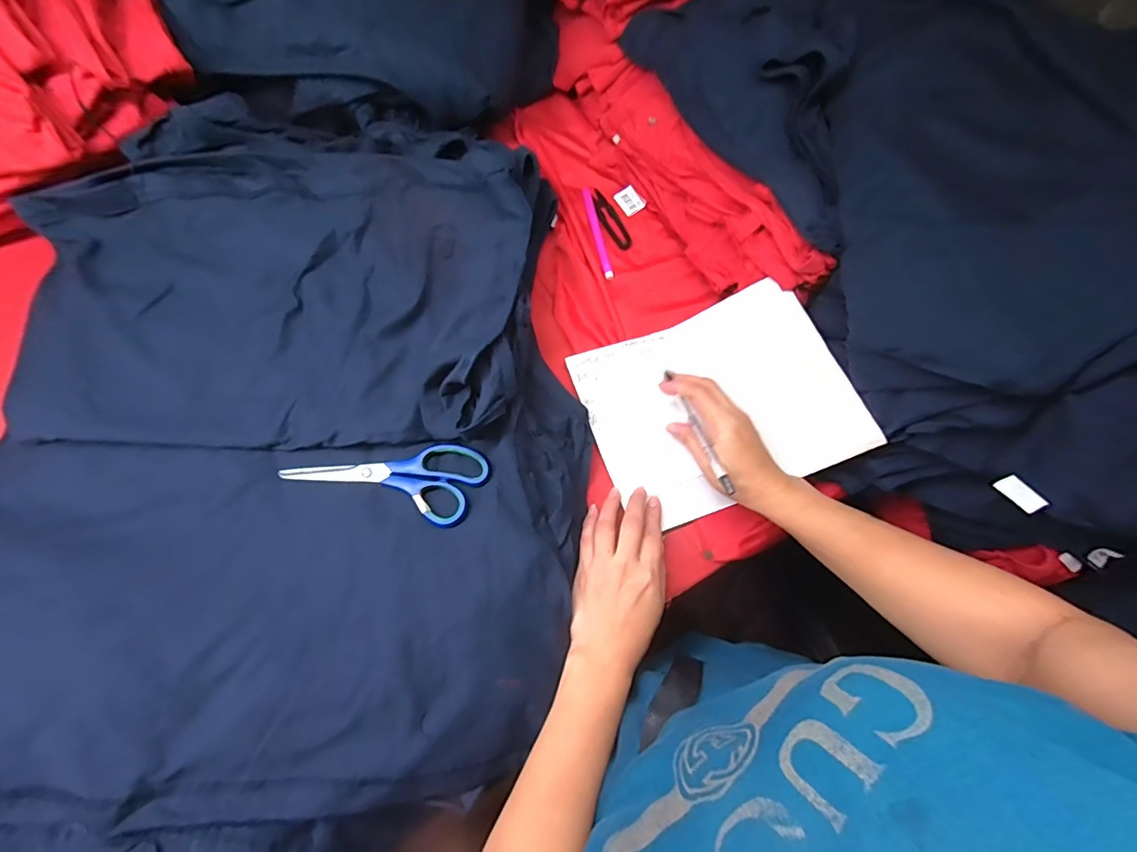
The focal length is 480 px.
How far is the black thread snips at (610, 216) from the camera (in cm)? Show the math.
Opposite edges: (594, 189), (625, 250)
True span parallel to the image plane ≈ 8.2 cm
Span in pixels = √((625 − 594)² + (250 − 189)²) = 68 px
Distance = focal length × true span ÷ span in pixels = 480 × 8.2 ÷ 68 = 57.9 cm
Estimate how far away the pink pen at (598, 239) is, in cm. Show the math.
Opposite edges: (585, 189), (609, 279)
True span parallel to the image plane ≈ 11.0 cm
Span in pixels = √((609 − 585)² + (279 − 189)²) = 93 px
Distance = focal length × true span ÷ span in pixels = 480 × 11.0 ÷ 93 = 56.8 cm
